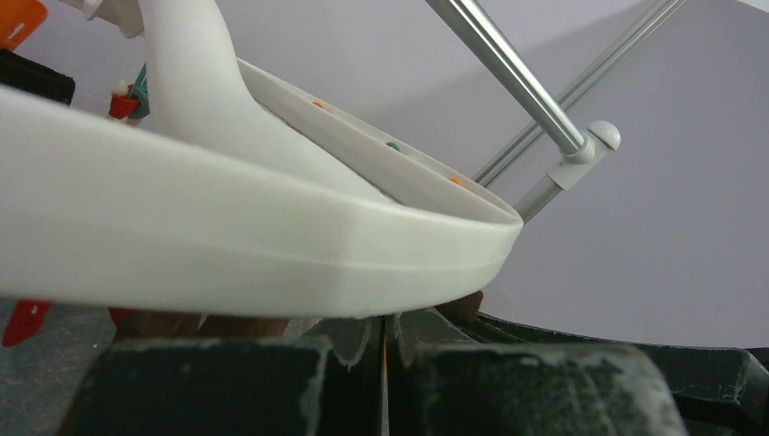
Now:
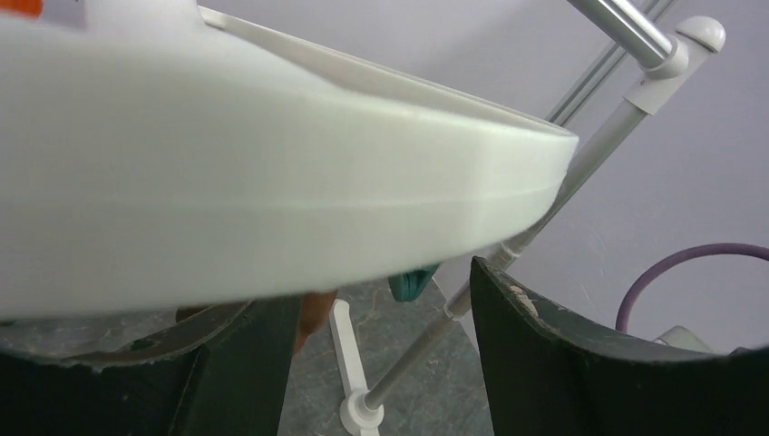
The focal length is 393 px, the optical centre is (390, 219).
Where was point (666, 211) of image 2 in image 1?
[569, 269]
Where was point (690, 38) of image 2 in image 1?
[596, 136]
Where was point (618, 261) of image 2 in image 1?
[528, 310]
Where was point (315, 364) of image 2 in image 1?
hidden
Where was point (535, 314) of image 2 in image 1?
on the gripper
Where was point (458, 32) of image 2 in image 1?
[412, 87]
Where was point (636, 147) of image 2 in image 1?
[550, 211]
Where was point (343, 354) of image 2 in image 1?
hidden
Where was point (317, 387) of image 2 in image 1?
hidden
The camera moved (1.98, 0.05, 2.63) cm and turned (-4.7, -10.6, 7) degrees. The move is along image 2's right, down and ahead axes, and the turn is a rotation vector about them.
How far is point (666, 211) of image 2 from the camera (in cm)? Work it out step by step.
In image 1: (569, 269)
Lens distortion: small
Corrected for the turn = (569, 269) rotated by (4.7, 10.6, -7) degrees = (668, 211)
Disparity in x = 668 - 666 = 2 px, too small to triangulate
Depth: about 62.0 cm
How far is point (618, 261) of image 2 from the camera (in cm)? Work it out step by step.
In image 1: (528, 310)
Lens distortion: small
Corrected for the turn = (528, 310) rotated by (4.7, 10.6, -7) degrees = (623, 260)
Disparity in x = 623 - 618 = 5 px, too small to triangulate
Depth: about 66.2 cm
